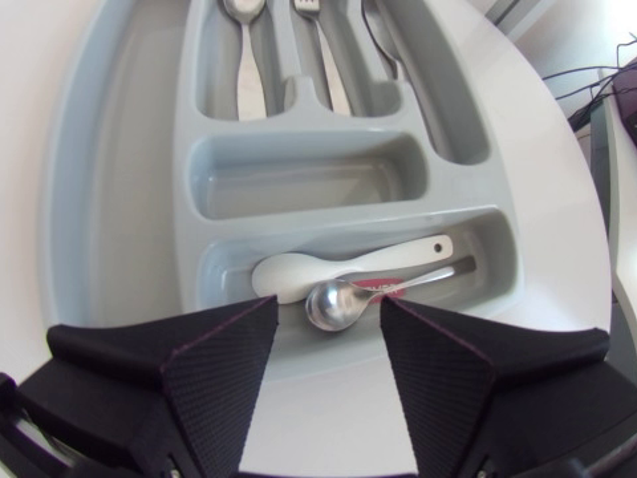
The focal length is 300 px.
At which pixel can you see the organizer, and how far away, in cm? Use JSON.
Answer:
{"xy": [120, 199], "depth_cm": 15.6}

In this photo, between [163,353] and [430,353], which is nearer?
[163,353]

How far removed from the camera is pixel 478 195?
165 mm

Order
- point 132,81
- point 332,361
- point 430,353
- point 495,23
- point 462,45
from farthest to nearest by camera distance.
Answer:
point 495,23 > point 462,45 > point 132,81 > point 332,361 > point 430,353

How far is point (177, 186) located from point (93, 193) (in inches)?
3.23

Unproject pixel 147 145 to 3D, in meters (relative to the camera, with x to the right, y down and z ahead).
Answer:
(-0.112, -0.059, 0.168)

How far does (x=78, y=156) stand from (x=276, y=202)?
131 mm

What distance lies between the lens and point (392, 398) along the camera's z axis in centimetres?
16.5

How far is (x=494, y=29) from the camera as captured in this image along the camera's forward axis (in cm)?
31.7

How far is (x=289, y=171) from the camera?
171 mm

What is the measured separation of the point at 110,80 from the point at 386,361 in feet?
0.92

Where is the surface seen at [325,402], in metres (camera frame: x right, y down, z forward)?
(0.003, 0.095, 0.157)

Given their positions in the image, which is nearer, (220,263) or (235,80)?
(220,263)

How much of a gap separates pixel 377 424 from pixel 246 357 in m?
0.13

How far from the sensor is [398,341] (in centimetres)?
9.0

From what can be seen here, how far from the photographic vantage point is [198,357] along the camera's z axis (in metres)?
0.05

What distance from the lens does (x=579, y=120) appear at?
64.4 cm

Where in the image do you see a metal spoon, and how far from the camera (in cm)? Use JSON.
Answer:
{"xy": [344, 304], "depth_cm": 16.4}

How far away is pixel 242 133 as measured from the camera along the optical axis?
0.14m
